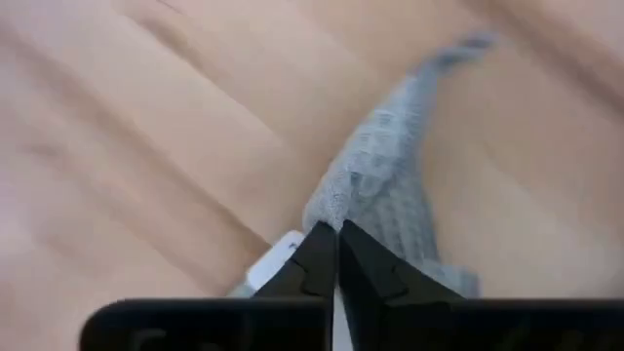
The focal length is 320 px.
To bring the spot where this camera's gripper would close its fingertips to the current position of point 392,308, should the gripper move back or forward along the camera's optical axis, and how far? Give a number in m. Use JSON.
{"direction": "back", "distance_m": 0.052}

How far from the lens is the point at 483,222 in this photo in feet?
0.447

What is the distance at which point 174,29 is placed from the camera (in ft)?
0.461

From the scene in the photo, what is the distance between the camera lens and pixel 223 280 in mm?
168

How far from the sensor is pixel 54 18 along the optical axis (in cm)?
14.9

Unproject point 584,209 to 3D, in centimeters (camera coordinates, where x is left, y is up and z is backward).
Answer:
(-11.1, -1.3, -12.7)

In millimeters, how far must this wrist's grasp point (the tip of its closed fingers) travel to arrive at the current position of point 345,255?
23

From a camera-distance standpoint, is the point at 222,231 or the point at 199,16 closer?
the point at 199,16

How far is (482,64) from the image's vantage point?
122 millimetres

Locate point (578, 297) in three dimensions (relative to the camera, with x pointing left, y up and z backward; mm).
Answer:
(-116, -52, -136)

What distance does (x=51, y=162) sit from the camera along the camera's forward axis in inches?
6.67

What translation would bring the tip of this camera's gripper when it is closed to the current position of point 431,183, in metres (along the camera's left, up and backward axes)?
(-0.041, 0.016, -0.027)

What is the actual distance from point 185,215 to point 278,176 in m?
0.055

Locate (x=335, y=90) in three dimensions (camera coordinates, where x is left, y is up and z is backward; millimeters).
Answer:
(-11, 37, -134)

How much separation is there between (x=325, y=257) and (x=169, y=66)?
120 mm

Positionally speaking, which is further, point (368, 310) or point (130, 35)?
point (130, 35)

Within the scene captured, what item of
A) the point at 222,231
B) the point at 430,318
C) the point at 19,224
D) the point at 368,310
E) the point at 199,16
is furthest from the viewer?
the point at 19,224

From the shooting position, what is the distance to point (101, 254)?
0.178 metres

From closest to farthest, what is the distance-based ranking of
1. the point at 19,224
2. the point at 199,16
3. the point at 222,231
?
the point at 199,16, the point at 222,231, the point at 19,224

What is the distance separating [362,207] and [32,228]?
0.191 m

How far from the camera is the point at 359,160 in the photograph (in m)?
0.130

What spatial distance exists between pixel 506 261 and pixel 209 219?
14.0cm

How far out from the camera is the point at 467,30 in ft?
0.394

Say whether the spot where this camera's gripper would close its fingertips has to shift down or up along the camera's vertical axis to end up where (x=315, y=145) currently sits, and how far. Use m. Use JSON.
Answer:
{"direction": "up", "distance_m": 0.033}

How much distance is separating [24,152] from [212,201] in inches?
4.35

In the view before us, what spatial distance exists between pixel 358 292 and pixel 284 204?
0.079m

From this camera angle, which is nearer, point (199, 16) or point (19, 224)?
point (199, 16)
